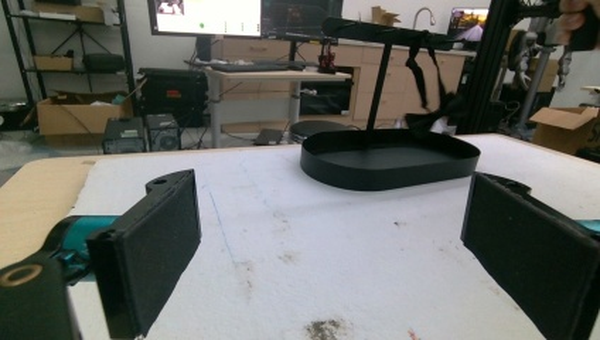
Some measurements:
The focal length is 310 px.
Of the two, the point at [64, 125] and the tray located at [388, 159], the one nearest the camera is the tray located at [388, 159].
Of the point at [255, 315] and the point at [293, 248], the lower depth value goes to the point at [255, 315].
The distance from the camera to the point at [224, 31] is 1674 millimetres.
